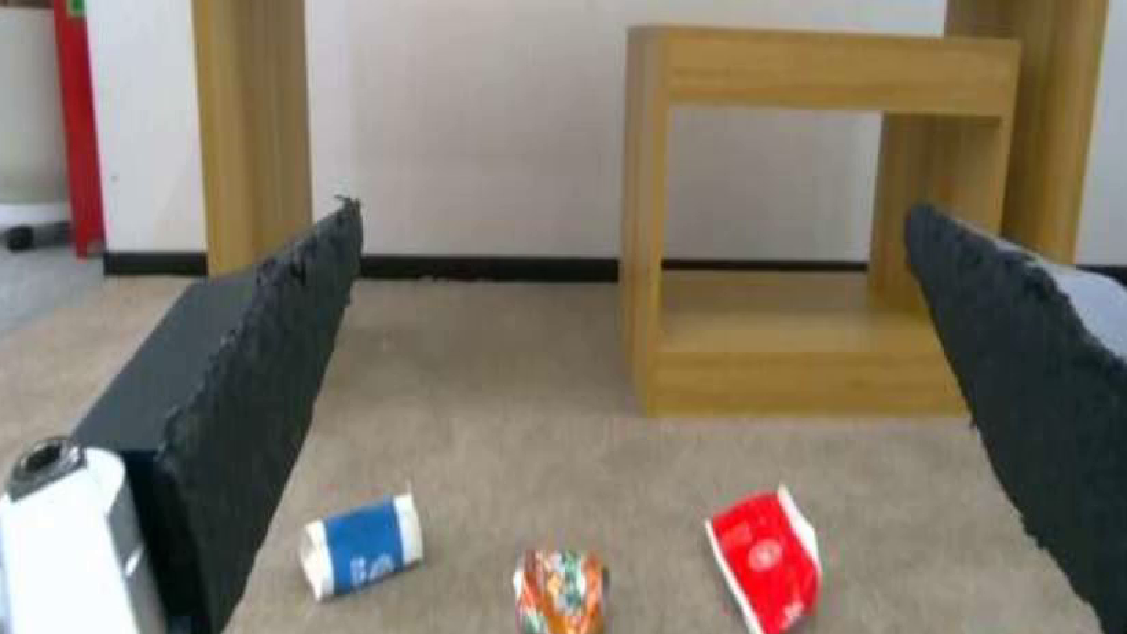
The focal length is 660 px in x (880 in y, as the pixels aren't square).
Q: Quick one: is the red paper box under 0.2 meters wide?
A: Yes.
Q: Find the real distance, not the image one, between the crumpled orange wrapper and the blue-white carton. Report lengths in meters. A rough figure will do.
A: ~0.22 meters.
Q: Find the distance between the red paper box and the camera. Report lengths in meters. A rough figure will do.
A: ~0.69 meters.
